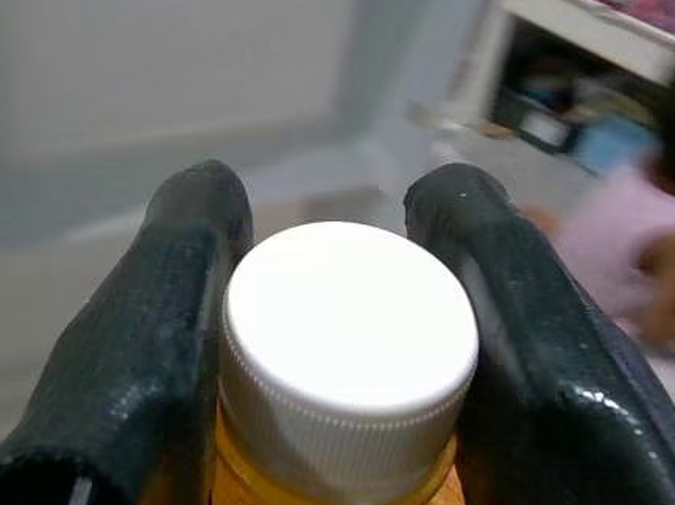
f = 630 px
[INFO] width of the white cap: 0.03 m.
